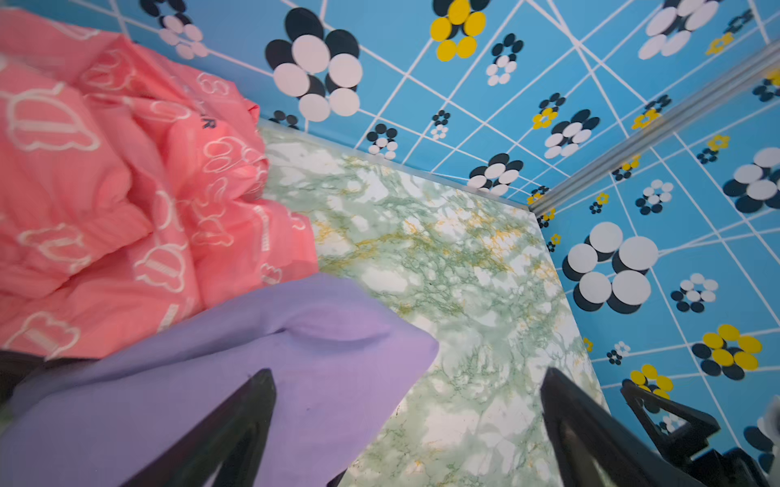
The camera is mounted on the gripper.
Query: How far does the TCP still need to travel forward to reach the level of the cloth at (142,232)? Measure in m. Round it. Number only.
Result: 0.11
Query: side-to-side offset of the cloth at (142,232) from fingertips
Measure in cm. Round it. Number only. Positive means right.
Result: -18
